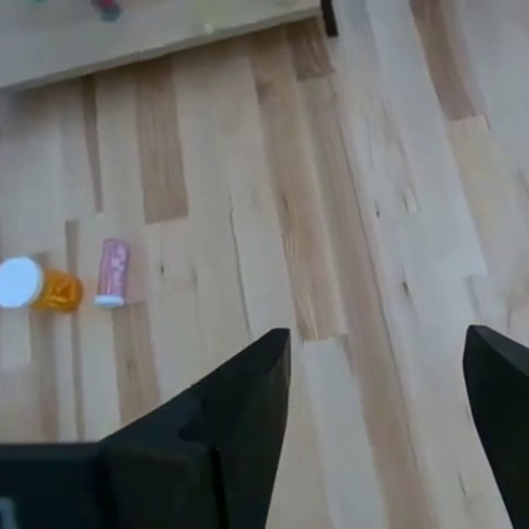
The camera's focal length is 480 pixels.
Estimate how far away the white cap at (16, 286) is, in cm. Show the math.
True size ≈ 4.2 cm
Edges: (16, 257), (16, 306)
Size in the image = 306 − 257 = 49 px
Depth = focal length × true size ÷ size in the image = 480 × 4.2 ÷ 49 = 41.1 cm
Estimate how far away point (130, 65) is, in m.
0.521
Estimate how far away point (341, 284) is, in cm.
43.4
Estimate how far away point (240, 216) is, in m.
0.462
